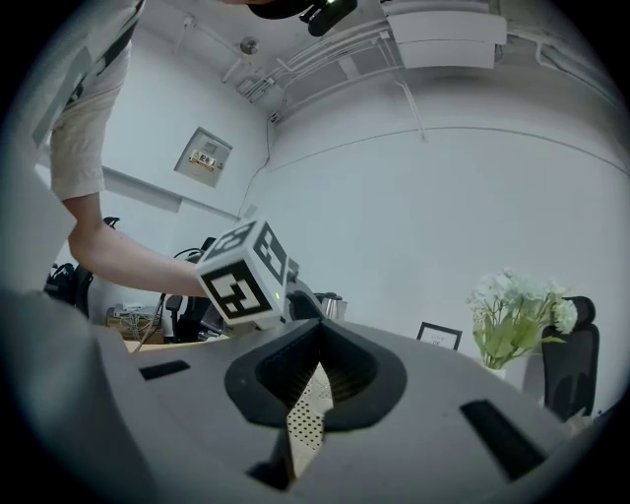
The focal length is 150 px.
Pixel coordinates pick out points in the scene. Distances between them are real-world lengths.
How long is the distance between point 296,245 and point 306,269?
203mm

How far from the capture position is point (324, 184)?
3.468 feet

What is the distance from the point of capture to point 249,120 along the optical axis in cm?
135.9

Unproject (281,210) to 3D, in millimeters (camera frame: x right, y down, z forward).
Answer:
(-308, -342, 1276)

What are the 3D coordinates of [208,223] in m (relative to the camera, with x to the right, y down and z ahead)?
(-1.043, -0.241, 1.250)

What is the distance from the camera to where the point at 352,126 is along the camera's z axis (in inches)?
39.40

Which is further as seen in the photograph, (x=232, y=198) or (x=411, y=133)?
(x=232, y=198)

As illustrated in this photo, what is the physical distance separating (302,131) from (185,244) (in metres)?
1.627

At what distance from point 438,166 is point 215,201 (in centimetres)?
178.8

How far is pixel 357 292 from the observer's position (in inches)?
30.76

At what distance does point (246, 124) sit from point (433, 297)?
2.297 m

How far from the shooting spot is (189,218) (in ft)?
3.630

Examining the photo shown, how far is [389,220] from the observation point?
75.6 centimetres

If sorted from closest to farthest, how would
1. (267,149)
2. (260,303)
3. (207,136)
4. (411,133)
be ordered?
1. (260,303)
2. (411,133)
3. (207,136)
4. (267,149)

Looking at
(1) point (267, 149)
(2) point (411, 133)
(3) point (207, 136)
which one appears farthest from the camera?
(1) point (267, 149)

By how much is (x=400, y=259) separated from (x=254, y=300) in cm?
75.3

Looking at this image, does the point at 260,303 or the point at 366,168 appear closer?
the point at 260,303

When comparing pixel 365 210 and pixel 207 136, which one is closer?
pixel 365 210

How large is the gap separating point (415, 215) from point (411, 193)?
0.424 feet

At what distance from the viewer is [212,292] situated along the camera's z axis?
0.107m

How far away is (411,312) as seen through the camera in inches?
24.06

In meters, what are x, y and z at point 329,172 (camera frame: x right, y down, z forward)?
(0.101, -0.575, 1.051)

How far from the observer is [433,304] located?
563 mm
